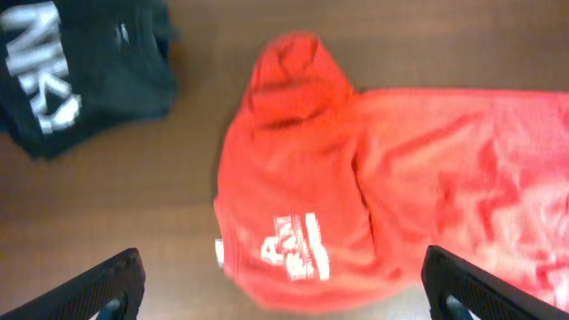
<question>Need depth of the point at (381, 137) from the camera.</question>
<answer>Roughly 0.501 metres.</answer>
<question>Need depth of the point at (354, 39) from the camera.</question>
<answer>Roughly 0.537 metres.</answer>
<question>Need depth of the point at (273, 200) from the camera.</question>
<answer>Roughly 0.468 metres.</answer>
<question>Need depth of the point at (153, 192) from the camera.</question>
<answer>Roughly 0.480 metres.</answer>
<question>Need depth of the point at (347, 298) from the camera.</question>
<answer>Roughly 0.457 metres.</answer>
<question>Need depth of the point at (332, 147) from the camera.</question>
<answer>Roughly 0.488 metres.</answer>
